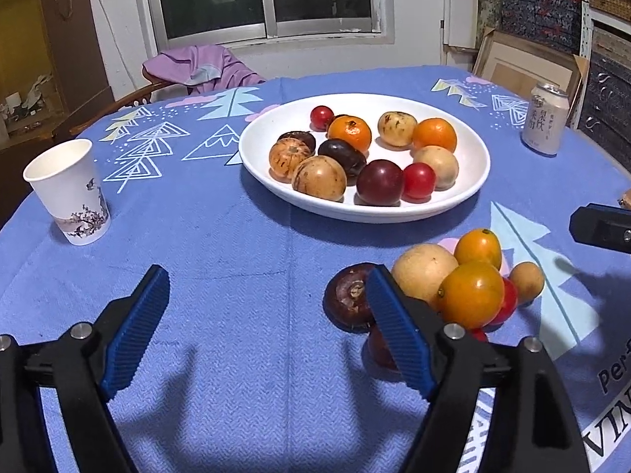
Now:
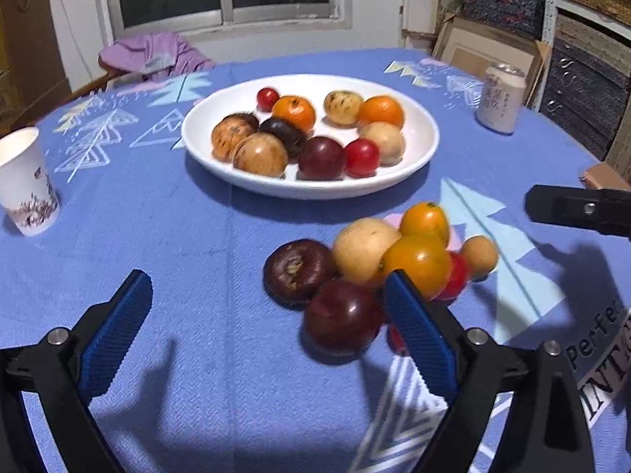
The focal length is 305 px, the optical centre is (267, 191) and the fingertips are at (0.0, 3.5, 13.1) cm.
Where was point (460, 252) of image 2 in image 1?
[509, 278]
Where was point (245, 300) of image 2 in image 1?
[305, 322]
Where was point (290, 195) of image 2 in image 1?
[349, 218]
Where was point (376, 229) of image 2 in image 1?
[435, 255]
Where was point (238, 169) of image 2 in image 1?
[298, 190]
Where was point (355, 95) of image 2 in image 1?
[409, 117]
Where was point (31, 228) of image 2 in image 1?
[81, 238]
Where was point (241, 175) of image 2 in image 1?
[301, 196]
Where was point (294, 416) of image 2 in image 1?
[349, 435]
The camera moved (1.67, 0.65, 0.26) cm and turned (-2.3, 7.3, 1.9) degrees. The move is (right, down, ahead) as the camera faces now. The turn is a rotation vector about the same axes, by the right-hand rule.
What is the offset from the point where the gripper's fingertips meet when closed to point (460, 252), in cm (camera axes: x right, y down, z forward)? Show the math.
Match in image 1: (509, 278)
Lens distortion: too large to triangulate
Depth by eye ≈ 17.1 cm
Right of the camera ≈ 12.8 cm
Down from the camera ≈ 4.1 cm
Offset = (right, down, depth) − fingertips = (12.8, 4.1, 17.1) − (0.0, 3.5, 13.1) = (12.8, 0.6, 4.0) cm
Would closing now pinch that exact spot? no
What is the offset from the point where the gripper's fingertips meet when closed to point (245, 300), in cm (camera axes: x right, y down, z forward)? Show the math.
Match in image 1: (305, 322)
Lens distortion: too large to triangulate
Depth by eye ≈ 17.5 cm
Right of the camera ≈ -1.3 cm
Down from the camera ≈ 6.5 cm
Offset = (right, down, depth) − fingertips = (-1.3, 6.5, 17.5) − (0.0, 3.5, 13.1) = (-1.3, 3.0, 4.4) cm
Would closing now pinch that exact spot? no
